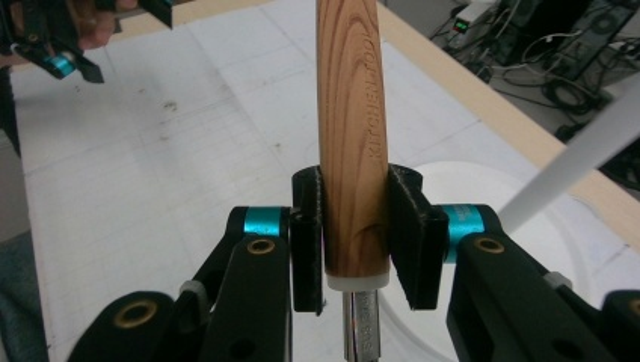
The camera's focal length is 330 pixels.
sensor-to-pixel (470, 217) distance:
0.074 m.
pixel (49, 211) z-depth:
0.330 m.
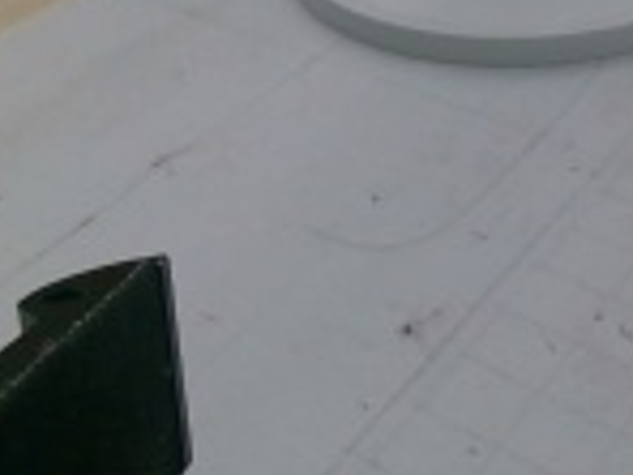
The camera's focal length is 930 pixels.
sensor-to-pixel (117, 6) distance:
0.427 m.
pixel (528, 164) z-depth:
0.305 m.
